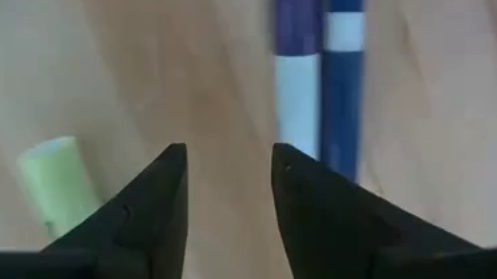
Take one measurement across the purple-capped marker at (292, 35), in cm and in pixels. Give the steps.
Real size ~ 1.3 cm
Endpoints: (275, 35), (321, 35)
Apparent size = 321 - 275 = 46 px
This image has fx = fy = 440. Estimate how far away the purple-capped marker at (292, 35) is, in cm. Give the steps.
Depth = focal length * real size / apparent size = 440 * 1.3 / 46 = 12.4 cm
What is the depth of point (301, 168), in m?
0.089
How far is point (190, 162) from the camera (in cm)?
13.7
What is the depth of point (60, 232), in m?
0.138
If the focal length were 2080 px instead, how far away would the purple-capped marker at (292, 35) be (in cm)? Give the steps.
Depth = focal length * real size / apparent size = 2080 * 1.3 / 46 = 58.8 cm
